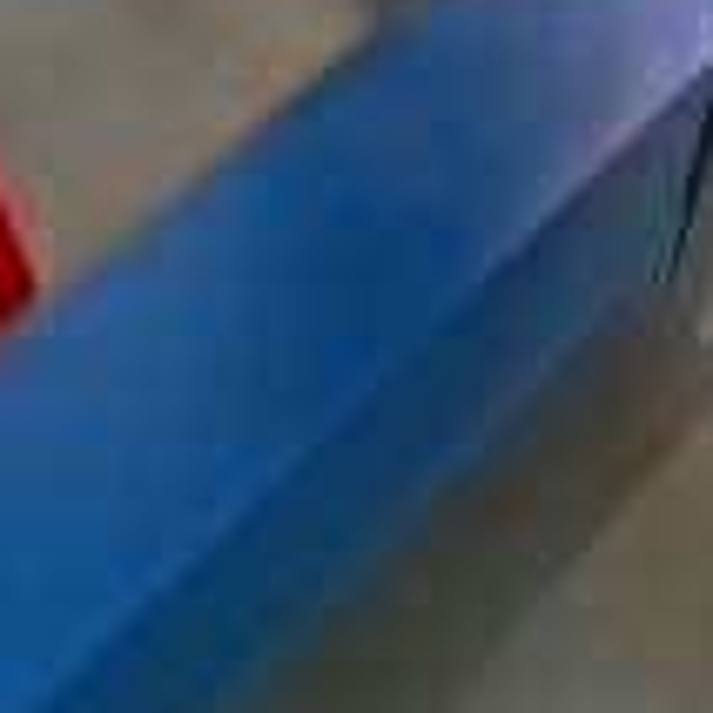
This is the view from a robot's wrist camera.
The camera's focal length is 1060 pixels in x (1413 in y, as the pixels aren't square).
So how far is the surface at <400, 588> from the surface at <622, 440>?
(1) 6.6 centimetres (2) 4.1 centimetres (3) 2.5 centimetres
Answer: (2)
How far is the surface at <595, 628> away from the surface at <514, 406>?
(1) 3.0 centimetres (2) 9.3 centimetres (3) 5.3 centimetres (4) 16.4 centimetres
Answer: (1)
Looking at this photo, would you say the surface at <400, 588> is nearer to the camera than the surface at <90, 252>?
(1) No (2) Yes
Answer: (2)
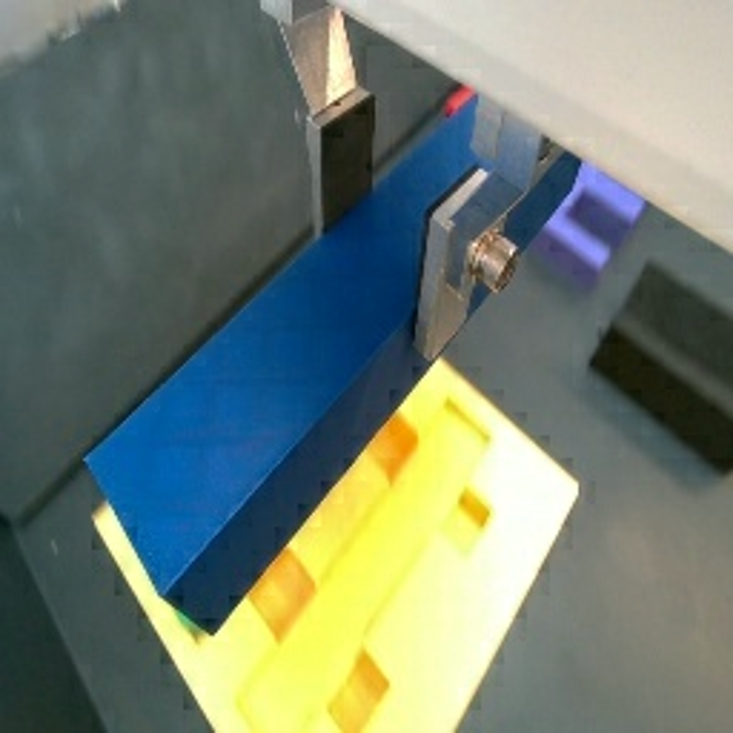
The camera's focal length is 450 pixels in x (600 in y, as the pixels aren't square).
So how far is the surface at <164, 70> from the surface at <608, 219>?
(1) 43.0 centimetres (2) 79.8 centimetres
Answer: (1)
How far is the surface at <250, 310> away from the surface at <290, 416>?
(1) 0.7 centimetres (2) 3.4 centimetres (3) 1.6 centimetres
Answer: (2)
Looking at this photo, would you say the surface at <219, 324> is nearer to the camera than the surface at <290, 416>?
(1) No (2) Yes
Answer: (1)
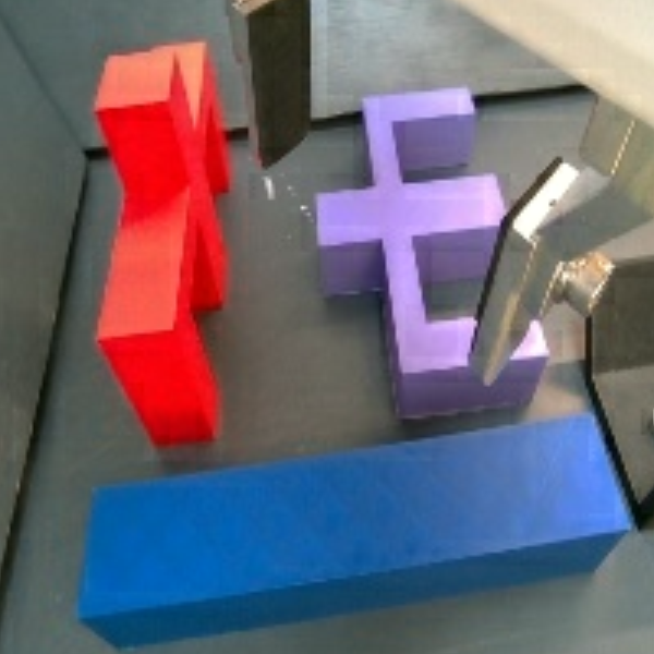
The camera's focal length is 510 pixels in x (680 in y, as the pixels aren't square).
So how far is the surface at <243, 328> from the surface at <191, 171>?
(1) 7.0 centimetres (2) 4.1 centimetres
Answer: (1)
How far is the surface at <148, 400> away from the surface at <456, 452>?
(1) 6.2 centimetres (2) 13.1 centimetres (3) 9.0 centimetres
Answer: (2)
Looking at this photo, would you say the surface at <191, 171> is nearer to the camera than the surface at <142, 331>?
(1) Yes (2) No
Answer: (2)
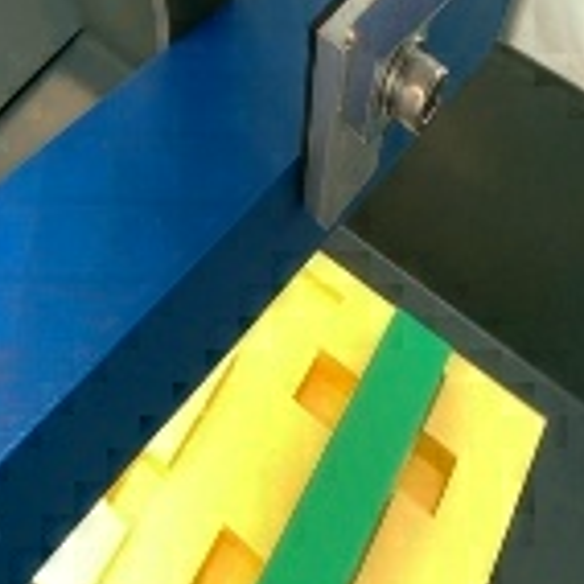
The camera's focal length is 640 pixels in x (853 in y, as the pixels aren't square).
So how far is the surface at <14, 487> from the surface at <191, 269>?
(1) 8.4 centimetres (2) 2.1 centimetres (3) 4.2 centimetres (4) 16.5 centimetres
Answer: (3)
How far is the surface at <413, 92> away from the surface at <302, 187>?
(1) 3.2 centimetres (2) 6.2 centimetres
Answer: (1)
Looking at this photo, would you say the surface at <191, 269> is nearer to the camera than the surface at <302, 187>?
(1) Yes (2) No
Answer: (1)
